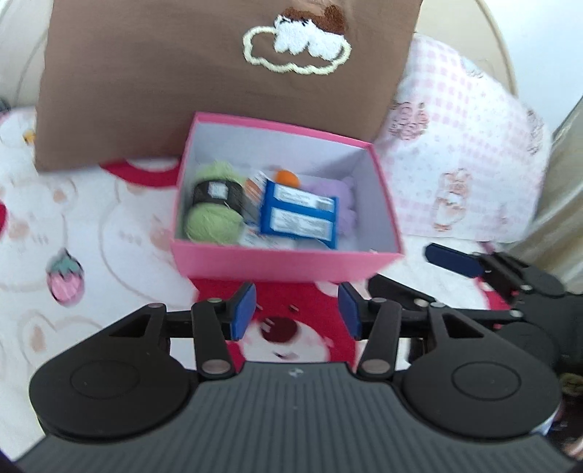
The surface at [230, 59] lies at roughly 0.306 m from the camera.
The depth of the surface at [298, 65] is 0.329 m.
Between the surface at [348, 209] and the surface at [109, 274], the one more in the foreground is the surface at [109, 274].
